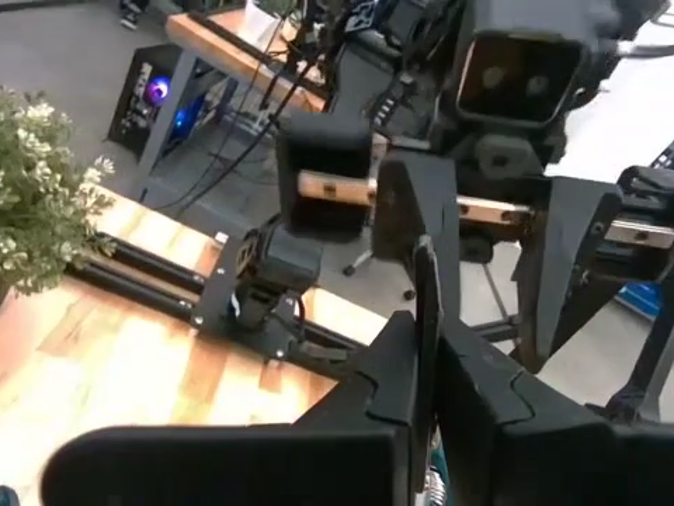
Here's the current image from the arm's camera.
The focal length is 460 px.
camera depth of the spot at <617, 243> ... 8.1 in
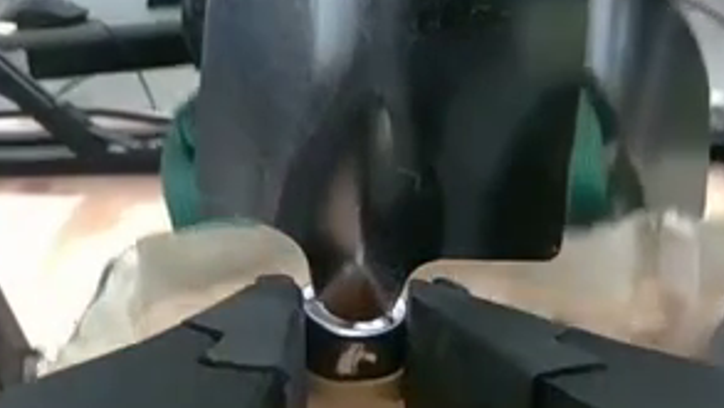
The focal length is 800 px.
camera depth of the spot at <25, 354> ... 7.3 in
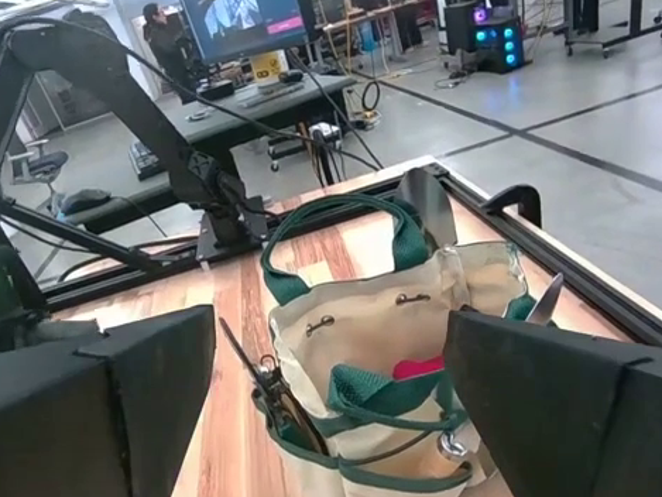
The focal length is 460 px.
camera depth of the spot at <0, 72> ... 16.5 in
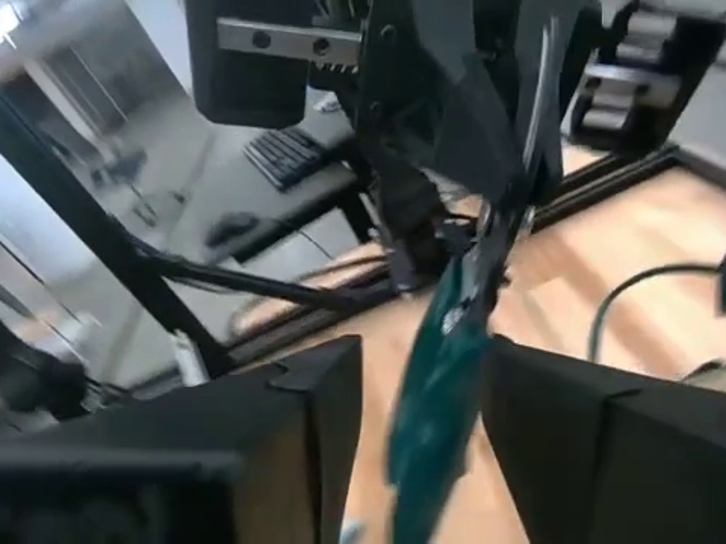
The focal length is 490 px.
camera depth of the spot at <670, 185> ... 25.7 in
